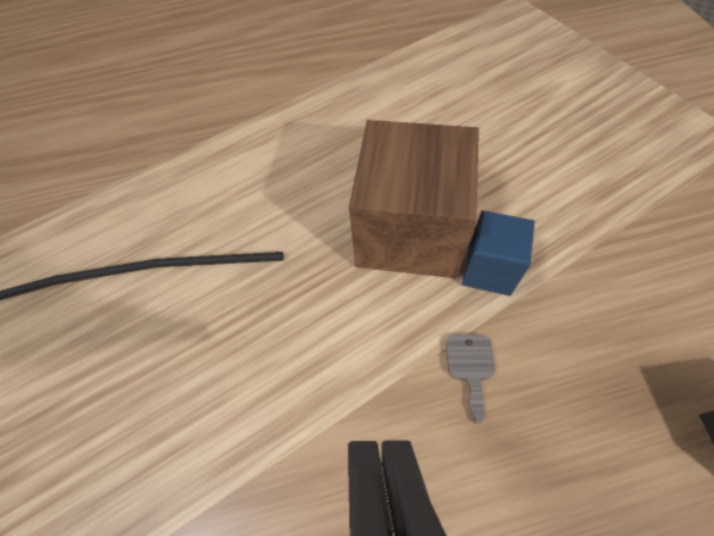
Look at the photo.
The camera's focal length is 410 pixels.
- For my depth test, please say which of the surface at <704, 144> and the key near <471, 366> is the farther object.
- the surface at <704, 144>
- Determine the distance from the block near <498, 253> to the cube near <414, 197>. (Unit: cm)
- 5.1 cm
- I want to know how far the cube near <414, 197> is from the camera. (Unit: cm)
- 19.9 cm
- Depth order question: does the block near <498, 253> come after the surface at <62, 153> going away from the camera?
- nope
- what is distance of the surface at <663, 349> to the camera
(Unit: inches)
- 8.6 in
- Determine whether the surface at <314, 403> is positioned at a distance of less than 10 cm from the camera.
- nope
